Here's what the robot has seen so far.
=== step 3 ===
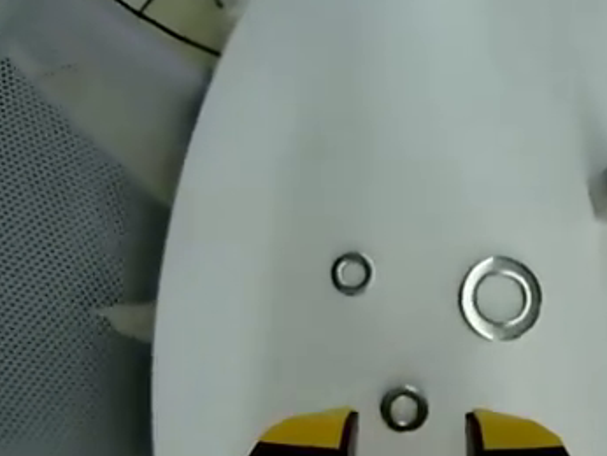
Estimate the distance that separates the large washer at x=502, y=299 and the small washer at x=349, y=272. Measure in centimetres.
6.5 cm
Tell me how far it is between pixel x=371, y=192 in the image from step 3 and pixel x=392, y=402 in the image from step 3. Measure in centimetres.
9.1 cm
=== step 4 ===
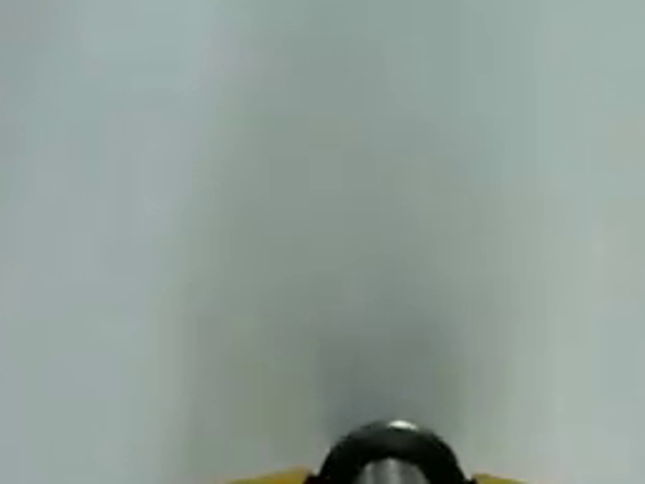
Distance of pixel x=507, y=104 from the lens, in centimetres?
15.0 cm
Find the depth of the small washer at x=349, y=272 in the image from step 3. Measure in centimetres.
15.5 cm
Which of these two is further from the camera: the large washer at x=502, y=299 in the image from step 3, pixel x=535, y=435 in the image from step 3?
the large washer at x=502, y=299 in the image from step 3
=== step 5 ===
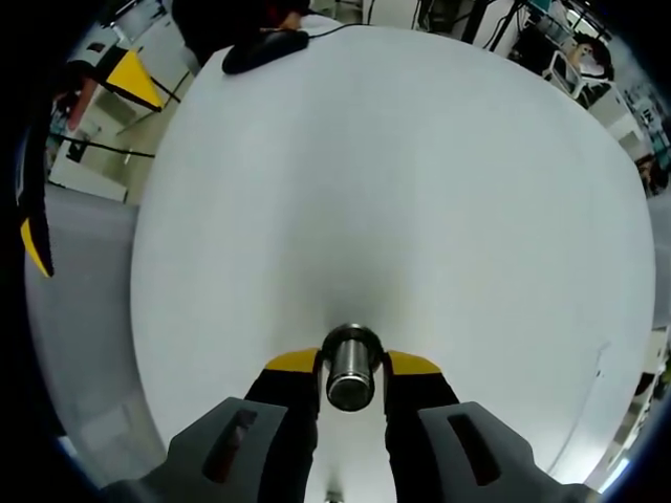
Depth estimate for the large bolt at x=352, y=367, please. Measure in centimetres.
8.3 cm
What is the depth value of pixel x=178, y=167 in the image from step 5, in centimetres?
16.3 cm
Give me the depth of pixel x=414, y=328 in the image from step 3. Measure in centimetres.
13.9 cm
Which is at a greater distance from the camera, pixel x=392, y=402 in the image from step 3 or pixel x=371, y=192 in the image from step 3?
pixel x=371, y=192 in the image from step 3
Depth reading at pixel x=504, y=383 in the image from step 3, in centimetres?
12.0 cm
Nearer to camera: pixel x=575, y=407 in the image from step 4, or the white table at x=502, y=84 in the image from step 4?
pixel x=575, y=407 in the image from step 4
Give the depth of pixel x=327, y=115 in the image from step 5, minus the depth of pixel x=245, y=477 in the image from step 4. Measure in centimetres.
2.5 cm
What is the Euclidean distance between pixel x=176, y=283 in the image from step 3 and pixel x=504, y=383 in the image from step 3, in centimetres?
15.5 cm
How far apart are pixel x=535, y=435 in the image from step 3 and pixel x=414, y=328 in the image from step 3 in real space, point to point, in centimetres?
7.3 cm
